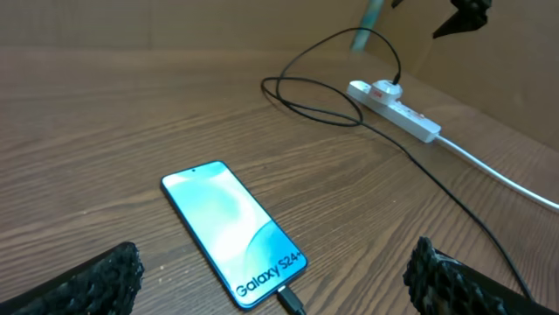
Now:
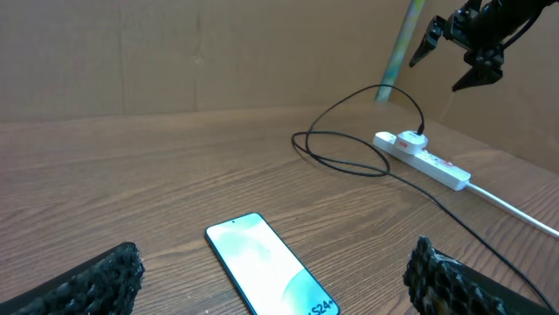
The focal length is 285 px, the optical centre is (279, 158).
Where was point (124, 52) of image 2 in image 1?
out of view
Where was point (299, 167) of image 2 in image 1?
[268, 114]
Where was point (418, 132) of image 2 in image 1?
[394, 82]
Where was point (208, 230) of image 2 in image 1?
[164, 180]
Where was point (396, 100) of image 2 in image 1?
[371, 49]
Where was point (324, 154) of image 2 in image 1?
[296, 101]
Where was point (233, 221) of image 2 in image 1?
[194, 170]
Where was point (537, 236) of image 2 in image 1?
[495, 187]
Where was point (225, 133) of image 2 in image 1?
[187, 74]
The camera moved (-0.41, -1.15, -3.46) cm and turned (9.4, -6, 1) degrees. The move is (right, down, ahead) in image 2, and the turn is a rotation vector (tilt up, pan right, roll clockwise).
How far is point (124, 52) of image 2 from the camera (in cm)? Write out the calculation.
Match in image 1: out of view, so can't triangulate
Depth ≈ 52.1 cm
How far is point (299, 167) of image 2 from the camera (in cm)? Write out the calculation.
Match in image 1: (268, 114)
Lens distortion: small
Corrected for the turn = (268, 114) rotated by (-9.4, 6, -1) degrees = (298, 161)
Disparity in y = 161 - 167 = -6 px, too small to triangulate
Depth ≈ 50.8 cm
